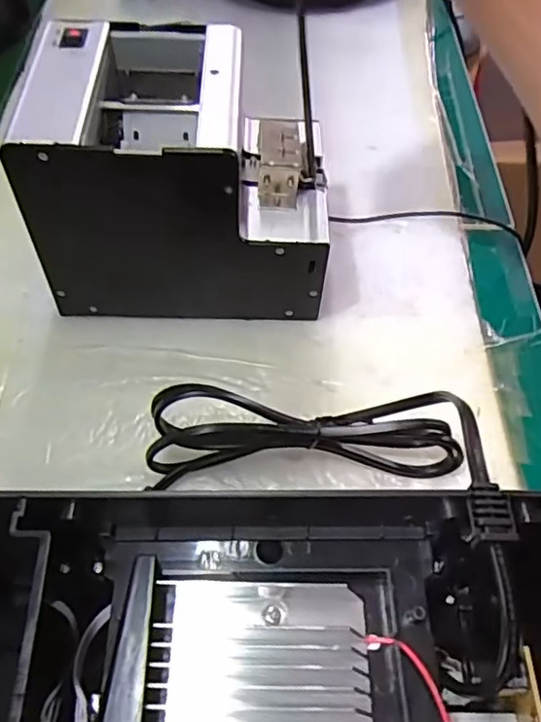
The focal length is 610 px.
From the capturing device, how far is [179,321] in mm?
428

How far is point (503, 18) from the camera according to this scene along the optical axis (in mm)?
277

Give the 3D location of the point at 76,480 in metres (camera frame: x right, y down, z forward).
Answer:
(-0.114, 0.070, 0.357)

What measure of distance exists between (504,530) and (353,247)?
297mm

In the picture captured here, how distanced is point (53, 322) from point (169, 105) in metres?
0.167

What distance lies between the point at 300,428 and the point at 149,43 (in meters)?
0.259

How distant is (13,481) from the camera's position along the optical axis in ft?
1.174

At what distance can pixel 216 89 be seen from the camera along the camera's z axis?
0.356 metres

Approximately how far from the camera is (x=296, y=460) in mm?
367

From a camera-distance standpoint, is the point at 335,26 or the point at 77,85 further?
the point at 335,26

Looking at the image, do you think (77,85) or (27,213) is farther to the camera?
(77,85)

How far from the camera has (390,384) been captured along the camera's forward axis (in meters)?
0.406

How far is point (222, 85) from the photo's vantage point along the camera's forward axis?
0.358m

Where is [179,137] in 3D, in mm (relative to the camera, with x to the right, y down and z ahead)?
(-56, -136, 375)

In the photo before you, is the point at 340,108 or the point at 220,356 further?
the point at 340,108

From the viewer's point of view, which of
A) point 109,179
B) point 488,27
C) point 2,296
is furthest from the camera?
point 2,296

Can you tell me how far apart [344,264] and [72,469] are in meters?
0.243

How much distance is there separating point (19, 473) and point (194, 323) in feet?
0.489

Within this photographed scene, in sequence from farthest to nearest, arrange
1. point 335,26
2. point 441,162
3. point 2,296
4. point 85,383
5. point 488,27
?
1. point 335,26
2. point 441,162
3. point 2,296
4. point 85,383
5. point 488,27

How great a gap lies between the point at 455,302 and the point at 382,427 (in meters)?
0.149

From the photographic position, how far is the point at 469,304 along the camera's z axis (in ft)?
1.455

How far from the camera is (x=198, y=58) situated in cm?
39.2

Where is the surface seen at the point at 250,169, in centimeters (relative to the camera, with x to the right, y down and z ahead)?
(-1.3, -12.9, 41.4)
